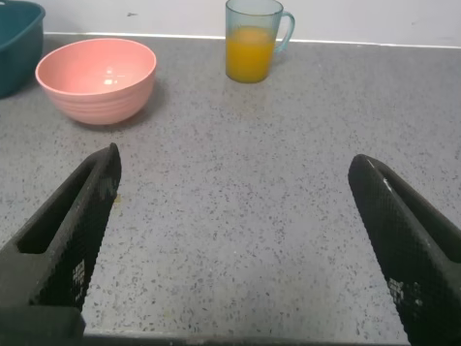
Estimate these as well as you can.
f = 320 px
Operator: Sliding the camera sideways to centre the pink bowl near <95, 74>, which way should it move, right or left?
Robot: left
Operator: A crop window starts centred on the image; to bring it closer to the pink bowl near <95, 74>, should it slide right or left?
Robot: left
